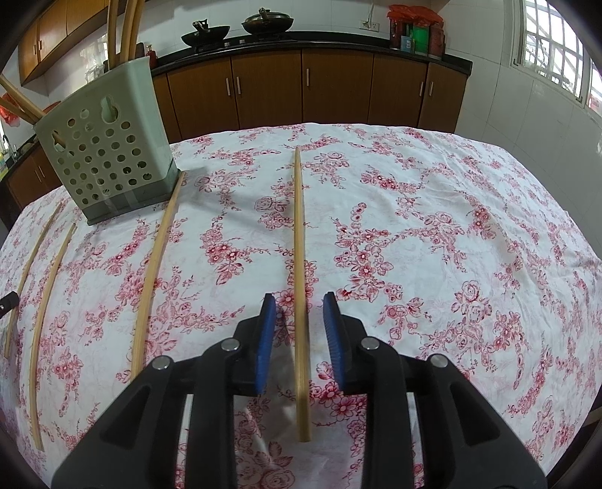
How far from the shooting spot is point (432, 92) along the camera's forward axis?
1.093m

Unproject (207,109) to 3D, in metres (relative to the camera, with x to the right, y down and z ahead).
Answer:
(-0.535, -0.789, 1.094)

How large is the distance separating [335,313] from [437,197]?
0.587 feet

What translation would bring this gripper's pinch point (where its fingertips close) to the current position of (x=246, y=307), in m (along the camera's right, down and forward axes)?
(-0.033, 0.000, 0.002)

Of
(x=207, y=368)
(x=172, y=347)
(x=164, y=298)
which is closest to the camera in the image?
(x=207, y=368)

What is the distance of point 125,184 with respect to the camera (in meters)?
0.175

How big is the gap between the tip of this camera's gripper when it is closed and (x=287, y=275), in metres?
0.025

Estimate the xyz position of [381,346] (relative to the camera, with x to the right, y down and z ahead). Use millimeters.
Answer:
(29, 36, 74)

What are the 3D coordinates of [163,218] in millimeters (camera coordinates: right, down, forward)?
(-122, -24, 182)

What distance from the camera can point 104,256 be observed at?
157 millimetres

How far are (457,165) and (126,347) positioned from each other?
1.329 ft

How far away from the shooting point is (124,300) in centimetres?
13.0

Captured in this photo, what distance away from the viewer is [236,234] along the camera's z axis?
17.0 cm

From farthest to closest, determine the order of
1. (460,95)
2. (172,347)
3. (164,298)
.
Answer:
1. (460,95)
2. (164,298)
3. (172,347)

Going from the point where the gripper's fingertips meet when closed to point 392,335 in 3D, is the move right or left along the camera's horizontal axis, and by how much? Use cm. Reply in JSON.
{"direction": "right", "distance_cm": 5.1}

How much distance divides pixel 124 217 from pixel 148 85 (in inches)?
5.33

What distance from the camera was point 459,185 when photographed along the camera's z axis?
21.7 centimetres

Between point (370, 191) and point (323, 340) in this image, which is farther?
point (370, 191)

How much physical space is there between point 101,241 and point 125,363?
0.451ft

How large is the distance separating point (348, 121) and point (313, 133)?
3.924ft

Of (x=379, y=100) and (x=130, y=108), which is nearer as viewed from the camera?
(x=130, y=108)

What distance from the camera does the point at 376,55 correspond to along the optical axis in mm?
937

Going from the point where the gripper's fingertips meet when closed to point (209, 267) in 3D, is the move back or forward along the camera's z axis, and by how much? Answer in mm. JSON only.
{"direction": "forward", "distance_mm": 21}

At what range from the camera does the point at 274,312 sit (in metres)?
0.114

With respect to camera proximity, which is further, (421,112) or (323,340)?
(421,112)

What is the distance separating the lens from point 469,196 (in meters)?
0.193

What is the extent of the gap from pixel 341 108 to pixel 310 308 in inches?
55.06
